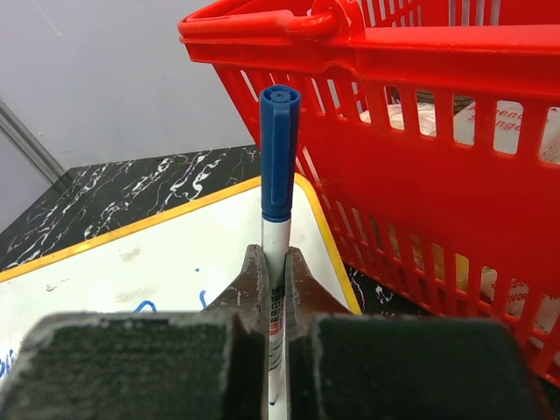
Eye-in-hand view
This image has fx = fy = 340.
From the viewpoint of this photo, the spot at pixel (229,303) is 88 millimeters away.
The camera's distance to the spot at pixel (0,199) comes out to 647 millimeters.
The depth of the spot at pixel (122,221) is 526 millimeters.
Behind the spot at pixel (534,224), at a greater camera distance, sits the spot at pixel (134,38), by 357 millimeters.
